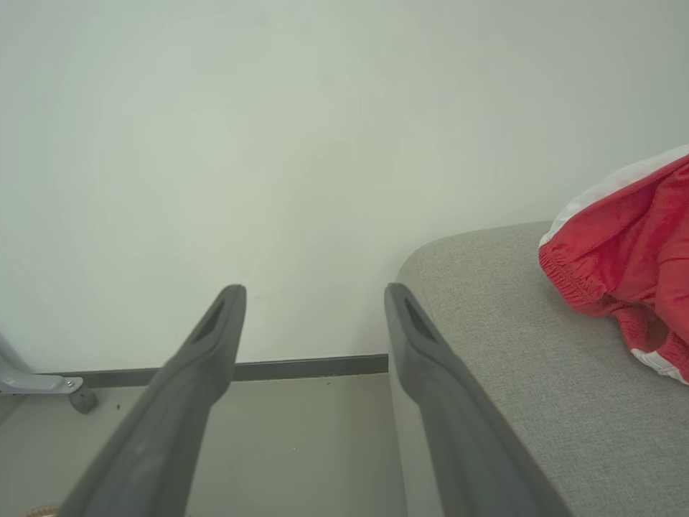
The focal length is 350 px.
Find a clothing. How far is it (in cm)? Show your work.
Location: (642, 264)
Edges: (663, 154), (663, 374)
Span in the image = 374 - 154 = 220 px
True span ≈ 14.3 cm
Distance = focal length · true span / span in the image = 350 · 14.3 / 220 = 22.8 cm
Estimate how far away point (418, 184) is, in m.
0.525
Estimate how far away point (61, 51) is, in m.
0.464
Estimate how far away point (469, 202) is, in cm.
53.1
